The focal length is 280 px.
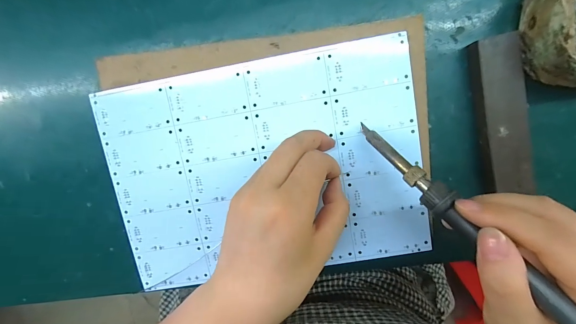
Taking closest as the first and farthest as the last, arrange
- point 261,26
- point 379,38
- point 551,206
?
point 551,206
point 379,38
point 261,26

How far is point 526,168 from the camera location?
0.681 ft

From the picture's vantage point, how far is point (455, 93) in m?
0.220

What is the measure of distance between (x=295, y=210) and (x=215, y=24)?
0.167 metres

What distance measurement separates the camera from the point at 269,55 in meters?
0.214

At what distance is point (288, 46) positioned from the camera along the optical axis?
0.212 metres

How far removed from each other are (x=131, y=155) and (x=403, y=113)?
21.1 centimetres

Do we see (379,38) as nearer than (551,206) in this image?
No

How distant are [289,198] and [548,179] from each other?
0.228 m

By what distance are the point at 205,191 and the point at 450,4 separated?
9.28 inches

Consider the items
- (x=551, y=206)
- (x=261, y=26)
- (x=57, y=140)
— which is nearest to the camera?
(x=551, y=206)

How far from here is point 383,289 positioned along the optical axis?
28.8cm

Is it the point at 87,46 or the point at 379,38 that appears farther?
the point at 87,46

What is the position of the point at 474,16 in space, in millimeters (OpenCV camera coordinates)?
(141, -110, 210)

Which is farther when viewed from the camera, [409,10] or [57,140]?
[57,140]

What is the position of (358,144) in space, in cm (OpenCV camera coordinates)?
(5.3, -1.3, 21.2)

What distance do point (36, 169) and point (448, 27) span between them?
36.6 cm

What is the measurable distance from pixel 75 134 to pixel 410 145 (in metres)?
0.279

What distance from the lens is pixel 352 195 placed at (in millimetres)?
216

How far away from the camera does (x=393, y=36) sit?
0.200m

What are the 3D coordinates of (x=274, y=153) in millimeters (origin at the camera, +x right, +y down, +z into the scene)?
(-8, -5, 173)

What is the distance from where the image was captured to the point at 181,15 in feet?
0.738

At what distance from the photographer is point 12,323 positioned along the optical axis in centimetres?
116.5
